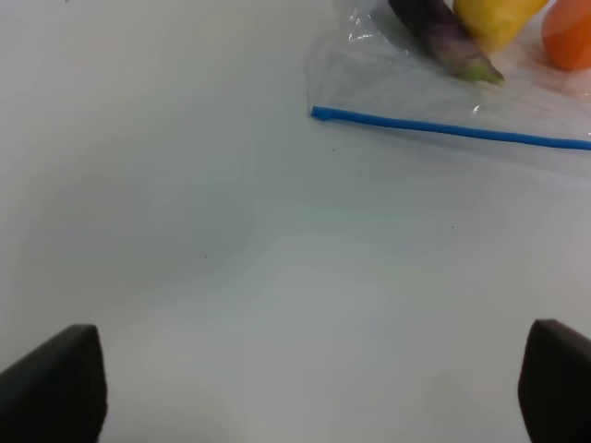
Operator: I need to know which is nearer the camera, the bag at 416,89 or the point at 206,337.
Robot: The point at 206,337 is closest.
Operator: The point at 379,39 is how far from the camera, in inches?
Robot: I'd say 16.9 inches.
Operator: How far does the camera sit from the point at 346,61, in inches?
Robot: The depth is 16.7 inches.
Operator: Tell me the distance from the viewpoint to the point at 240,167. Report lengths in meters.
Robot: It's 0.390 meters away.
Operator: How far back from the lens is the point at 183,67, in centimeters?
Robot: 41.4 centimeters.
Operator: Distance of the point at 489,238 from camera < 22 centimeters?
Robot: Nope
